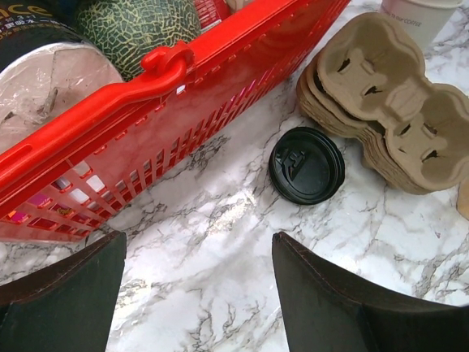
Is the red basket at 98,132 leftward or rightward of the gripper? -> left
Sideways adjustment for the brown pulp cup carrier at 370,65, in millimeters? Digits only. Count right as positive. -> 202
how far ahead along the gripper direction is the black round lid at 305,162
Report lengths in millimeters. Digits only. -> 202
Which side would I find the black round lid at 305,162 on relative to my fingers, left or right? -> right
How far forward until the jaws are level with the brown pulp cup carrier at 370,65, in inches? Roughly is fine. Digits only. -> 12
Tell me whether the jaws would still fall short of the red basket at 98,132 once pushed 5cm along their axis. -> No
